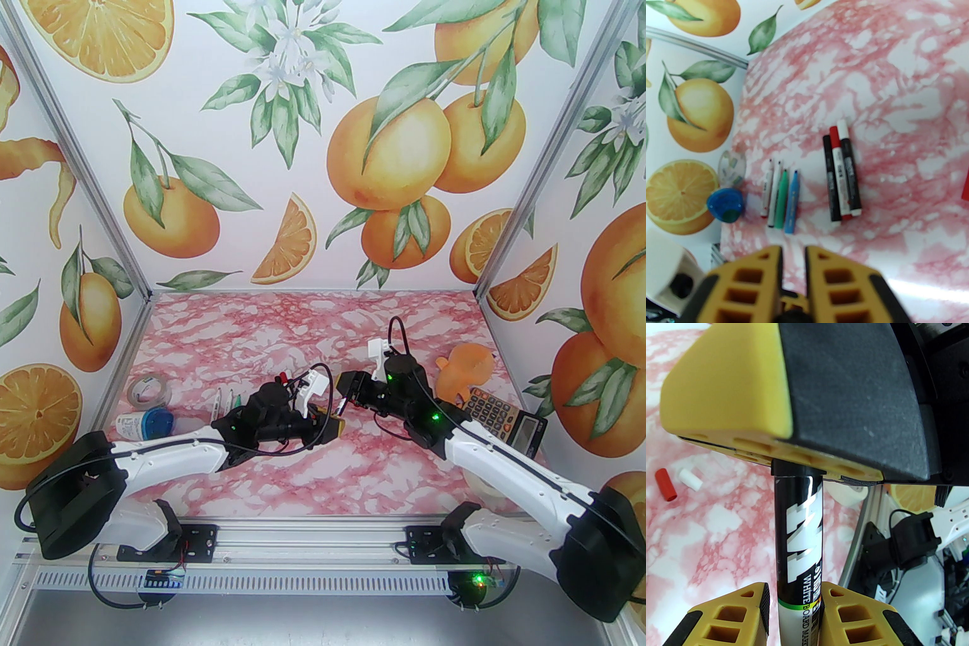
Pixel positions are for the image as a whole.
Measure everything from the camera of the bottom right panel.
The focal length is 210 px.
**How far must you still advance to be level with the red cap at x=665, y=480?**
13.8 centimetres.

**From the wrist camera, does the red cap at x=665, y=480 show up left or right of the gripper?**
Left.

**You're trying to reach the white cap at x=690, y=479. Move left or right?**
Left.

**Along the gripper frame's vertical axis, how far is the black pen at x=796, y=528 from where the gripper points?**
Up: 4.6 centimetres.

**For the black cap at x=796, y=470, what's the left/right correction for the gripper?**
Right: 0.6 centimetres.

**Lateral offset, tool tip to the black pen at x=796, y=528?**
Right: 0.6 centimetres.

